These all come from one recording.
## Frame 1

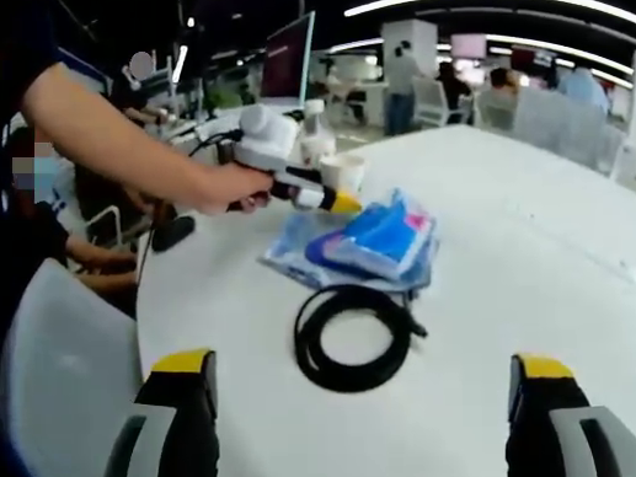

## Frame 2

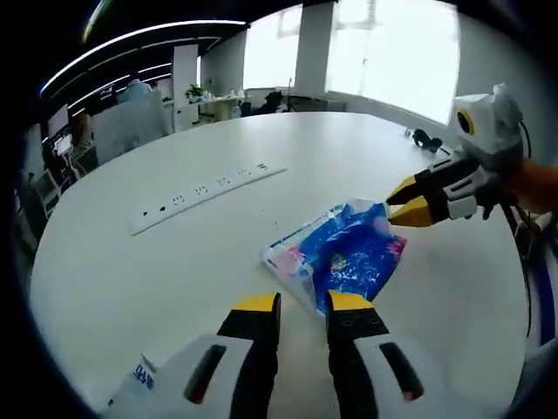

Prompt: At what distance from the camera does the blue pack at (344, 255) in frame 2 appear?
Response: About 0.171 metres

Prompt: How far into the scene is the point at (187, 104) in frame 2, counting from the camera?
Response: About 2.221 metres

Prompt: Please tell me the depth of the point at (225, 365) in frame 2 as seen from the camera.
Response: About 0.044 metres

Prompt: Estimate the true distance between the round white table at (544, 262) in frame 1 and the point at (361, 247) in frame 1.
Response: About 0.255 metres

